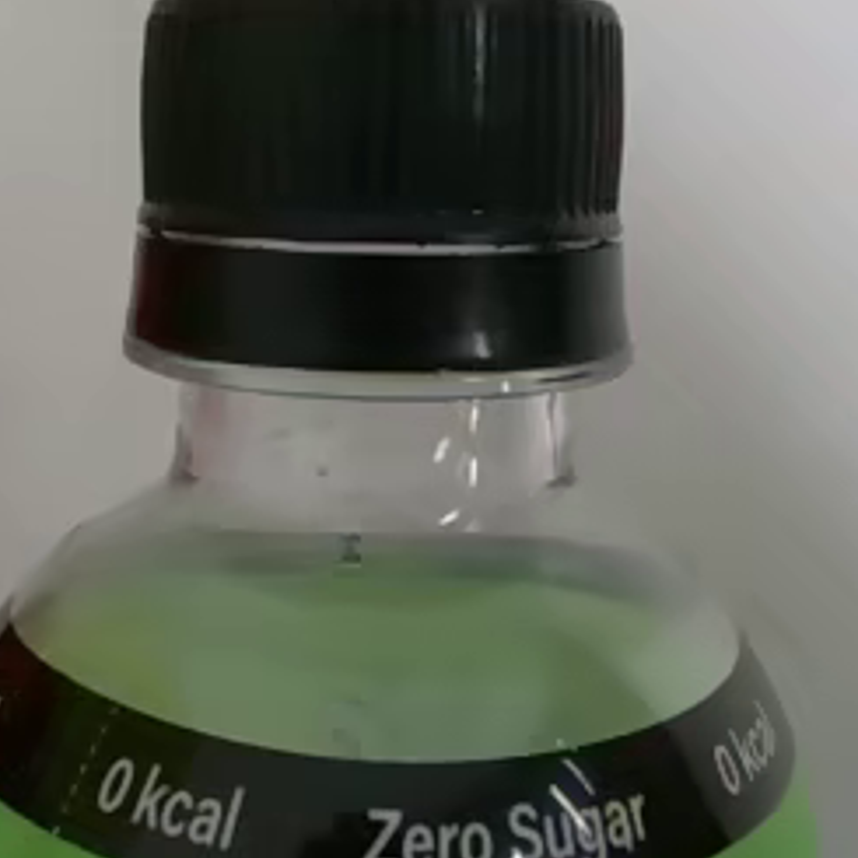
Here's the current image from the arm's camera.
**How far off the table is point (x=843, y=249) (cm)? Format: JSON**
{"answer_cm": 0.0}

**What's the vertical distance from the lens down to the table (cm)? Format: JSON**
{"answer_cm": 15.4}

